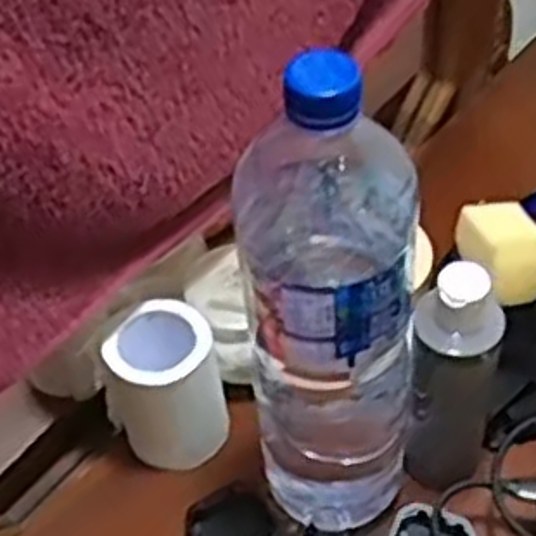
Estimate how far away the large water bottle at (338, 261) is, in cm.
55.5
